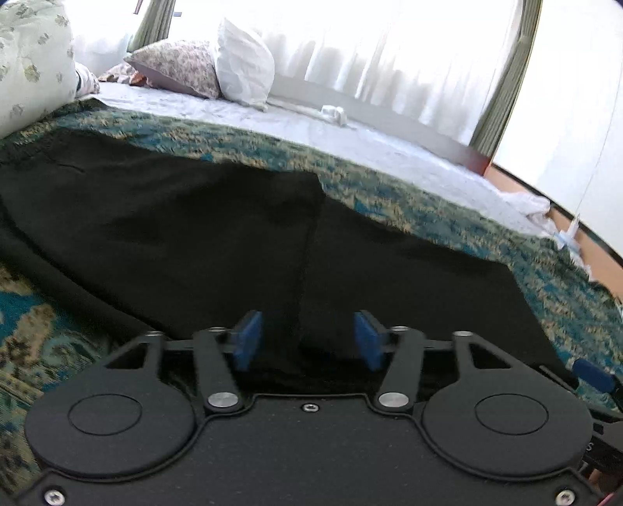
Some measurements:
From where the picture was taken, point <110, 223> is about 18 centimetres away.
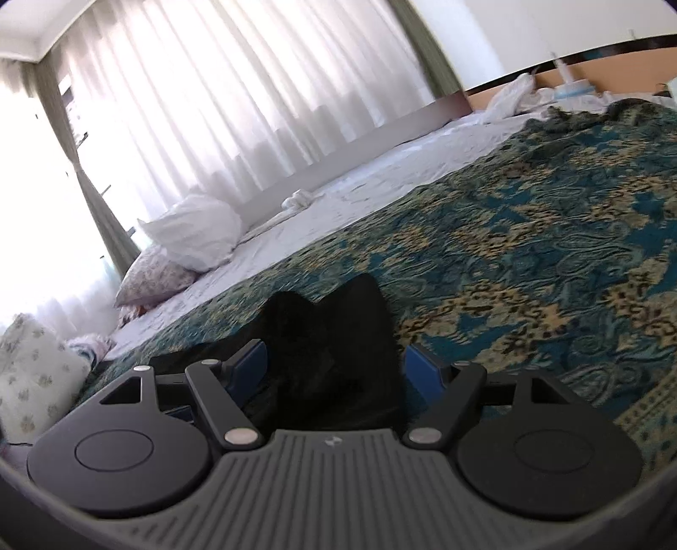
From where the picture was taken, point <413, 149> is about 119 centimetres away.
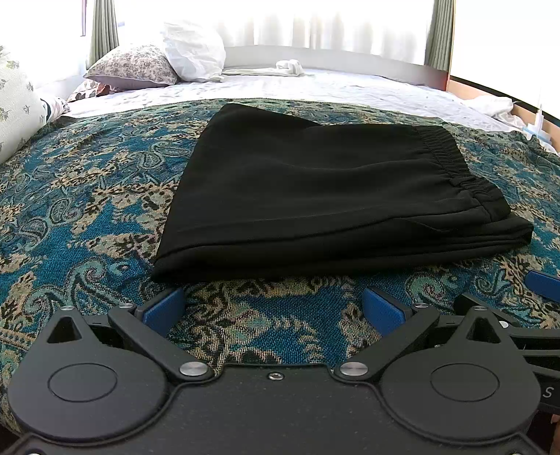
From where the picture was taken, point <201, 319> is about 13 centimetres away.
